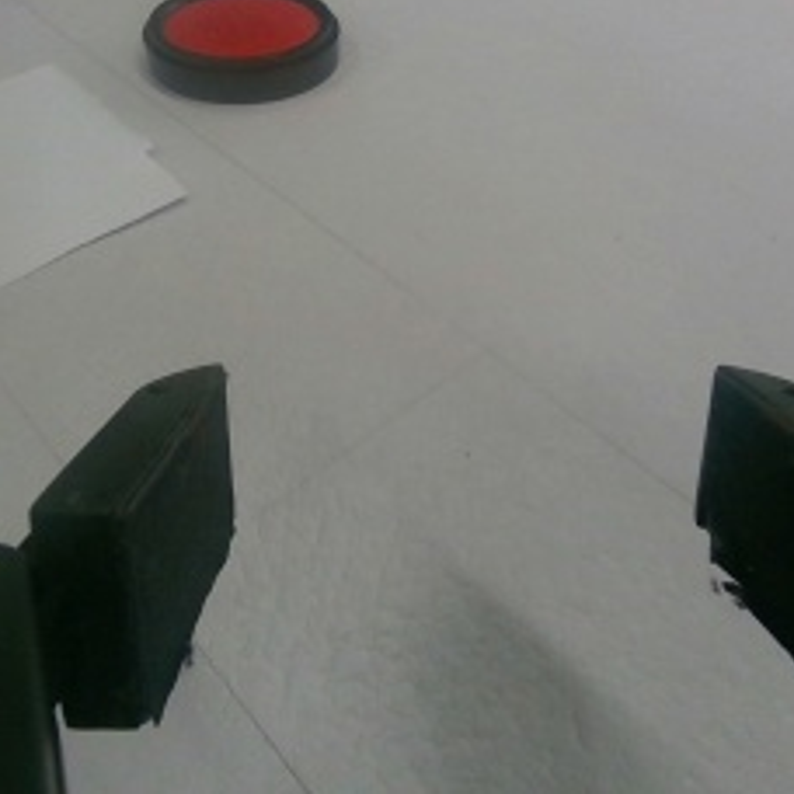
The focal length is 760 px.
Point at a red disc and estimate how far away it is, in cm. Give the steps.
Pixel: (238, 22)
Edges: (165, 24), (318, 24)
Size in pixels = 318 - 165 = 153 px
Physical size: about 5.4 cm
Depth = focal length * physical size / size in pixels = 760 * 5.4 / 153 = 26.8 cm
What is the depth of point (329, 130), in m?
0.247
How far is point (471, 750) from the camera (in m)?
0.124
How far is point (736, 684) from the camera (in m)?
0.132
